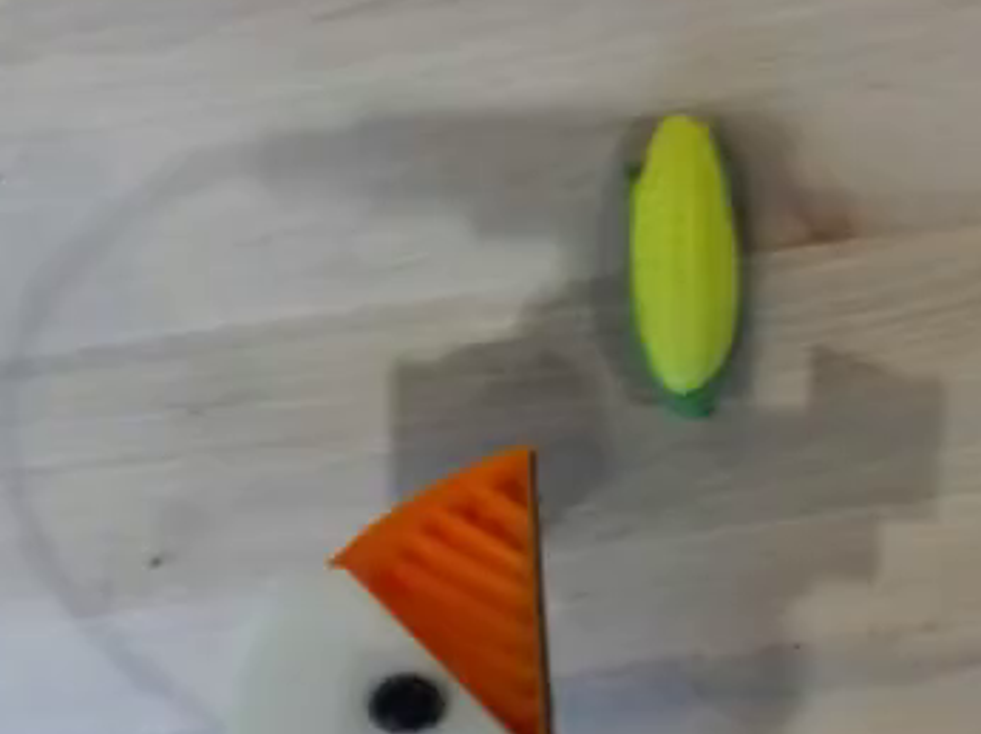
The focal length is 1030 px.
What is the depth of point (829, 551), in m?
0.360
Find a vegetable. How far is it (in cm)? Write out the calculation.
Pixel: (684, 256)
Endpoints: (686, 117), (686, 415)
Span in the image = 415 − 117 = 298 px
True span ≈ 9.1 cm
Depth = focal length × true span / span in the image = 1030 × 9.1 / 298 = 31.5 cm
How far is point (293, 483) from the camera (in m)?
0.350
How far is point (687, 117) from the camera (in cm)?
33.3
